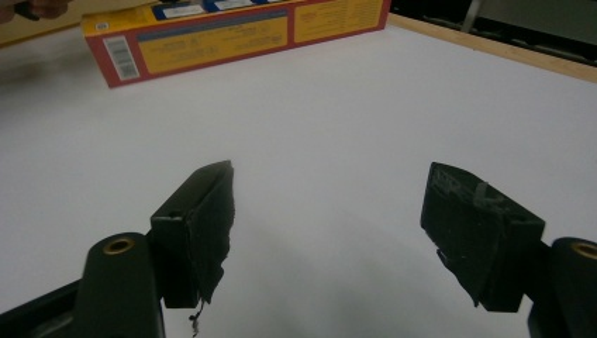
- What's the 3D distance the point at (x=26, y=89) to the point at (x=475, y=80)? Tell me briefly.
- 45.5cm
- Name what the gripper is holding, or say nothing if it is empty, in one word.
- Nothing
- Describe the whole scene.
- Two dark gripper fingers with worn, ragged edges reach over a plain white surface. A red and yellow box with a barcode lies toward the back, and a light wooden edge runs along the upper right.
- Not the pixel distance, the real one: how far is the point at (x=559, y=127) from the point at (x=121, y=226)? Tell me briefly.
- It's about 36.5cm.
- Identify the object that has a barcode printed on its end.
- It is a red and yellow cardboard box.
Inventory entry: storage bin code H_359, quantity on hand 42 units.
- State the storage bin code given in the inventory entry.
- The storage bin code is H_359.
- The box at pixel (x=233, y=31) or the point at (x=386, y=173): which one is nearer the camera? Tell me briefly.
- Should be the point at (x=386, y=173).
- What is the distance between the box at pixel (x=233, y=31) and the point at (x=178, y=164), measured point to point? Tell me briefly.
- roughly 16.8cm
